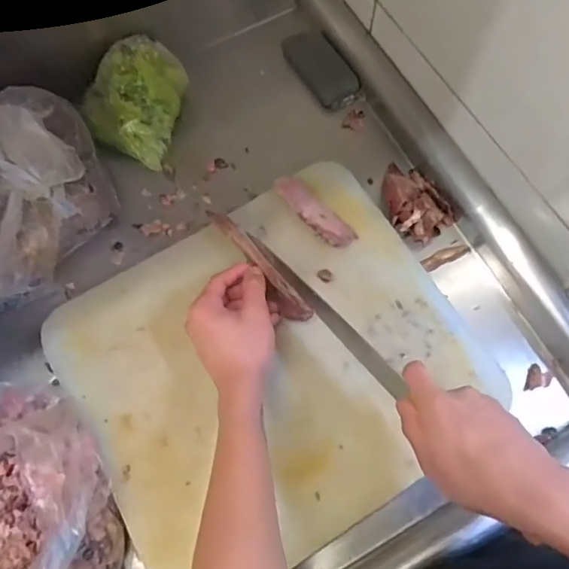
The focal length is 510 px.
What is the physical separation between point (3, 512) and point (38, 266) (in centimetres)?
24.5

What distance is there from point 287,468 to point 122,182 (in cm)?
38.8

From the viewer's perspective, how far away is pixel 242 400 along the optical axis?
17.57 inches

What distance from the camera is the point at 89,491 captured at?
0.47 meters

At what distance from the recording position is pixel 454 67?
0.55m

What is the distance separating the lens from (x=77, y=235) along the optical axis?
57.3 cm

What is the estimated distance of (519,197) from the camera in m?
0.56

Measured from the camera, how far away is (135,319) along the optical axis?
1.792ft

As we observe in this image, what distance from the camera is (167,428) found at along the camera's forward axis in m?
0.51

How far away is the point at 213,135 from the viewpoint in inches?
25.43

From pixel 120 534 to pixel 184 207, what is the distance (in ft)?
1.18

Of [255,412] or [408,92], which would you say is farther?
[408,92]

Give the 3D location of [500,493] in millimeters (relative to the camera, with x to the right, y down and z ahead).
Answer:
(146, 141, 344)

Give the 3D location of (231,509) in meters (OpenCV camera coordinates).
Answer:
(-0.038, 0.162, 0.368)

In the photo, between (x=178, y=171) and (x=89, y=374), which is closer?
(x=89, y=374)

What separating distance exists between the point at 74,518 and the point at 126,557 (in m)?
0.09

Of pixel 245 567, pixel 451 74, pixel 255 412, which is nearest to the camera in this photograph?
pixel 245 567

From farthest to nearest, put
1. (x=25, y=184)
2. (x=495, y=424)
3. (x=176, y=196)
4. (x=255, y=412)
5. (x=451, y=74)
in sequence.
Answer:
(x=176, y=196) > (x=451, y=74) > (x=25, y=184) > (x=255, y=412) > (x=495, y=424)

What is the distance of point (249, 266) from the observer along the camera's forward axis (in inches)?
21.43

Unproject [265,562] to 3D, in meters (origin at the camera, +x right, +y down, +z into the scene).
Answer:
(-0.013, 0.186, 0.342)

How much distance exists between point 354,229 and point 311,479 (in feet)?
0.88

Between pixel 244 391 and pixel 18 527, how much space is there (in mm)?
224

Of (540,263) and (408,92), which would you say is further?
(408,92)
